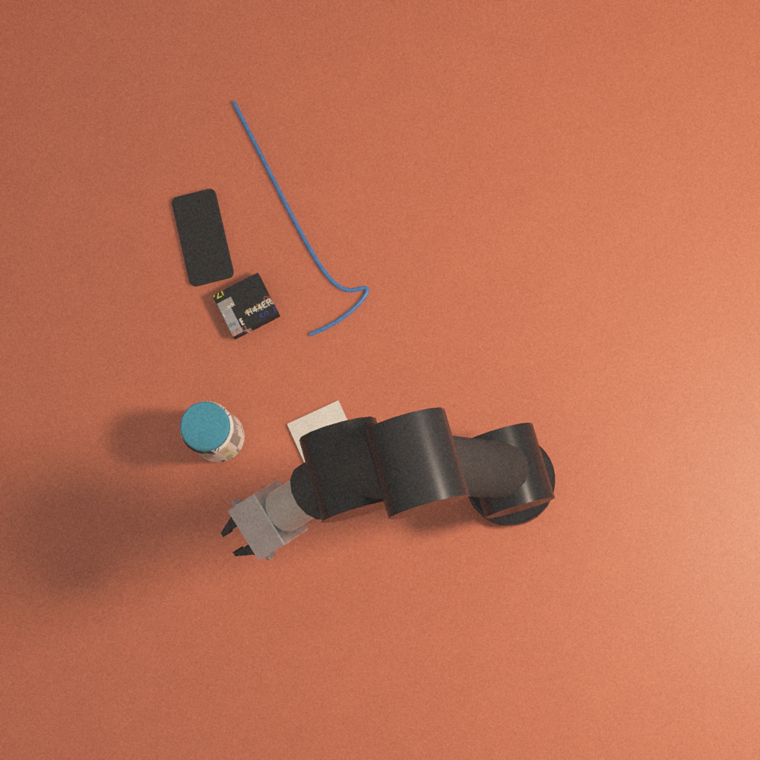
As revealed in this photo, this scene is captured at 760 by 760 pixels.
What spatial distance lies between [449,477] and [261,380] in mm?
666

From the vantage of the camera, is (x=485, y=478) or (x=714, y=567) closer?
(x=485, y=478)

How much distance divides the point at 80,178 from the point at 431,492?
96.8 centimetres

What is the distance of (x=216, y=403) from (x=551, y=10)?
2.609 feet

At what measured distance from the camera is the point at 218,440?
2.59 m

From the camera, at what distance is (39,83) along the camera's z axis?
9.294 ft

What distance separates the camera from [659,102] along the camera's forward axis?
2.75m

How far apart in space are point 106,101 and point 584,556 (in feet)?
3.31

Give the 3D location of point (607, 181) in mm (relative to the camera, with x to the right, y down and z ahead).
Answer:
(341, -298, 2736)

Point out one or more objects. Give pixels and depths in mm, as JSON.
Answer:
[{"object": "phone", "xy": [202, 237], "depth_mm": 2765}, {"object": "jar", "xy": [212, 431], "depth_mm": 2593}]

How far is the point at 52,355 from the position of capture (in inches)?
108.80

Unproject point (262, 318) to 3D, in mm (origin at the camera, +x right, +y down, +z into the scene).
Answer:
(-175, -91, 2720)

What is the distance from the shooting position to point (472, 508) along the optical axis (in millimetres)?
2676

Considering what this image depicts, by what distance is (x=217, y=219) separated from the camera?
276.7 cm

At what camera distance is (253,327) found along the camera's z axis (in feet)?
8.94

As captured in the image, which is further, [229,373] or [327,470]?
[229,373]

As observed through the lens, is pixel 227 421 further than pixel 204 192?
No

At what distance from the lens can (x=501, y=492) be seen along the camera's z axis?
2.42 metres
